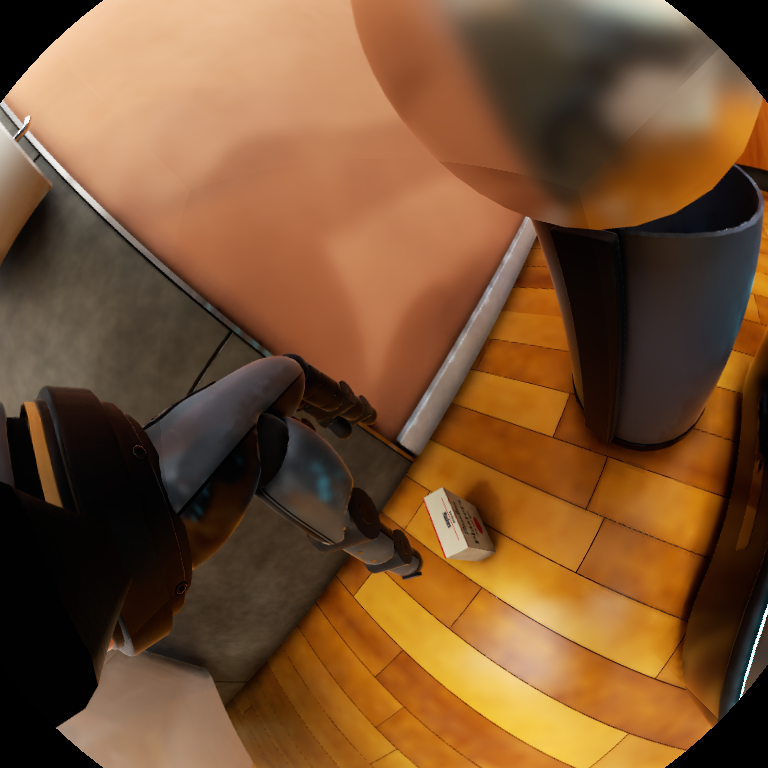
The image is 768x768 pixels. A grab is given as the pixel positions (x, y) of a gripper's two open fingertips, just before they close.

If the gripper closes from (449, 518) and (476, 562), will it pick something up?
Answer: No

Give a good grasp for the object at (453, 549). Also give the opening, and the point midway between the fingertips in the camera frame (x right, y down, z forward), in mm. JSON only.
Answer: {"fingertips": [[453, 565], [456, 488]], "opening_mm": 85, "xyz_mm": [75, 148, 267]}

